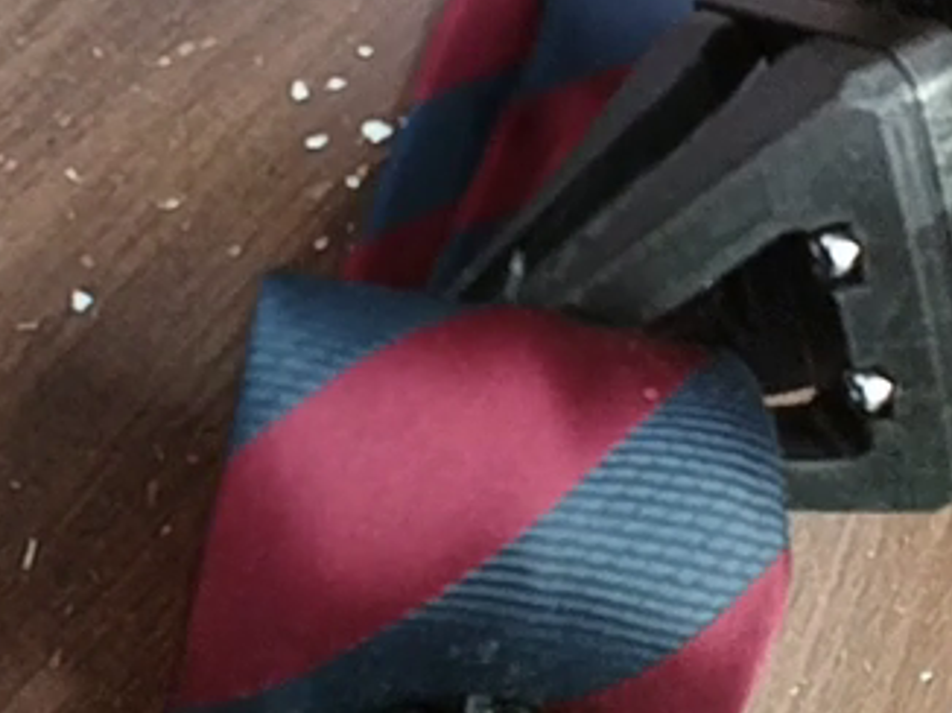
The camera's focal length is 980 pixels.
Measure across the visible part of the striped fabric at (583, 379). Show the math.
True size: about 5.2 cm
Edge pixels: (257, 307), (765, 419)
Size in pixels = sqrt((765 - 257)^2 + (419 - 307)^2) = 520 px
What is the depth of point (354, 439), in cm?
8.8
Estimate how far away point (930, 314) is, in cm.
11.0
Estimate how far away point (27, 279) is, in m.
0.140
